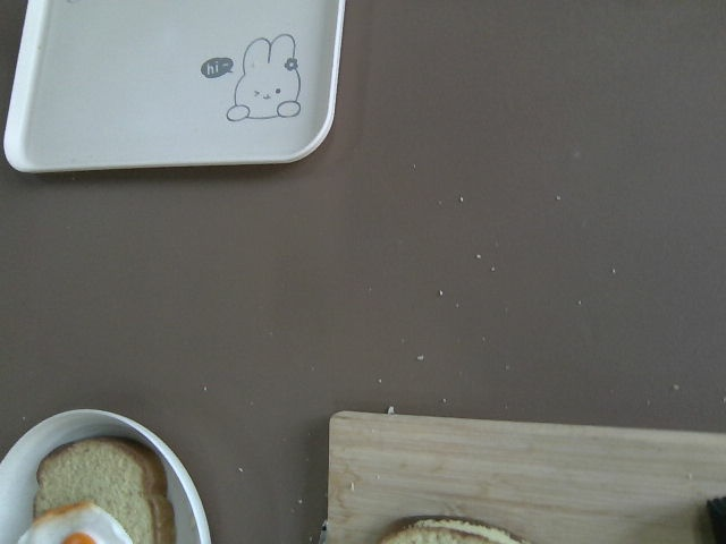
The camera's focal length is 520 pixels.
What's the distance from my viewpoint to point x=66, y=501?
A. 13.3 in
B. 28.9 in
A. 13.3 in
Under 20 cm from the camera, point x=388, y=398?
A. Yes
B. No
B. No
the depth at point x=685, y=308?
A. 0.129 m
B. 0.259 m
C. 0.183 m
B. 0.259 m
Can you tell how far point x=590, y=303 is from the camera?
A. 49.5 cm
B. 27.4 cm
B. 27.4 cm
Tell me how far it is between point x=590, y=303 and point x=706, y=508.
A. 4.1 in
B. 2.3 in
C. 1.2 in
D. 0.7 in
A. 4.1 in
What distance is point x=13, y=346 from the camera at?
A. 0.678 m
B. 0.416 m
B. 0.416 m
